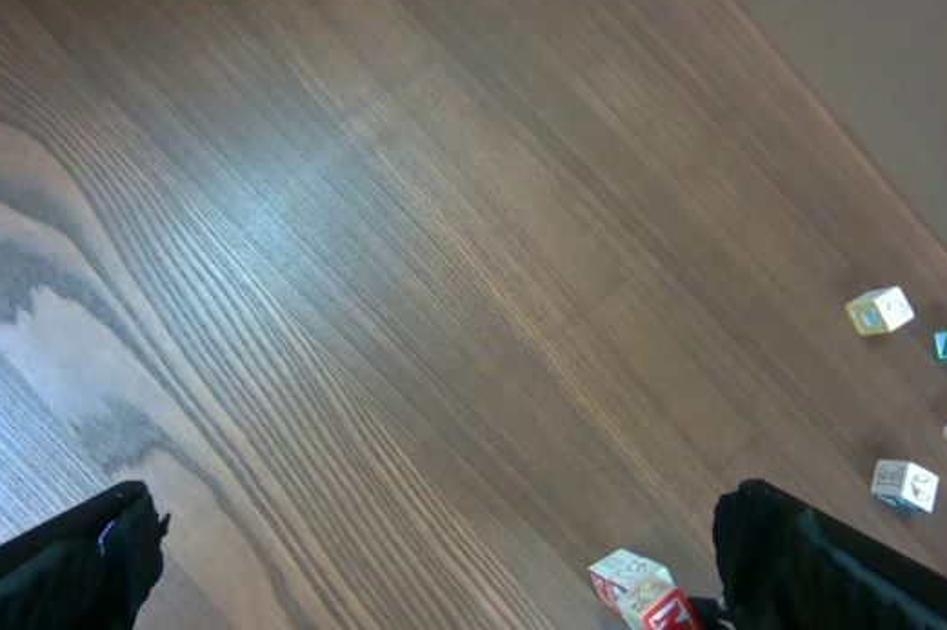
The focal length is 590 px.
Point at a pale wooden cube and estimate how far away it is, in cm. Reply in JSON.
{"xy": [620, 569], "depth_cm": 39.8}
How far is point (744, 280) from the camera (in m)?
0.50
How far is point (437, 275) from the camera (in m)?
0.44
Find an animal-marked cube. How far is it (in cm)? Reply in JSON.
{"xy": [904, 487], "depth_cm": 46.1}
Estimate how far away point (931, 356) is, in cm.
52.5
